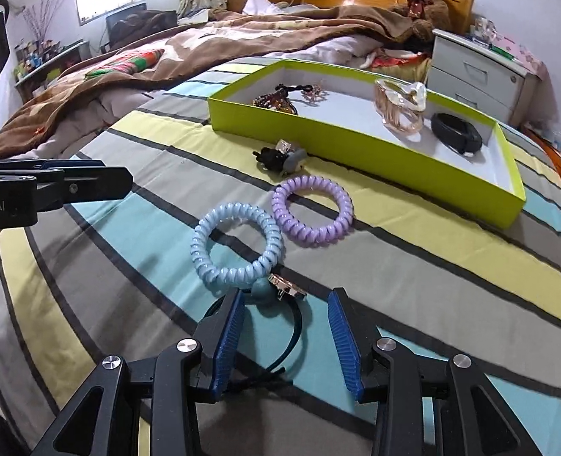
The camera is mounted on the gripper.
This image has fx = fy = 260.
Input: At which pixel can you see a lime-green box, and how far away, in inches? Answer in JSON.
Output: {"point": [328, 144], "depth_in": 7}
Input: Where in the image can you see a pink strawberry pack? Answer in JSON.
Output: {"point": null}
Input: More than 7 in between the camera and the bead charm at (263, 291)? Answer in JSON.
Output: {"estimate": false}
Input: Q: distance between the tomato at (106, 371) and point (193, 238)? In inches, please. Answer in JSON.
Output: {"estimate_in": null}
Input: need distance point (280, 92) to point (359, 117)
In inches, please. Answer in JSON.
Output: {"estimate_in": 3}
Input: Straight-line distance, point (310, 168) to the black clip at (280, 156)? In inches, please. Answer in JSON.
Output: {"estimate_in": 1}
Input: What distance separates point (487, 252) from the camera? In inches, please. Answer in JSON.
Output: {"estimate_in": 5}
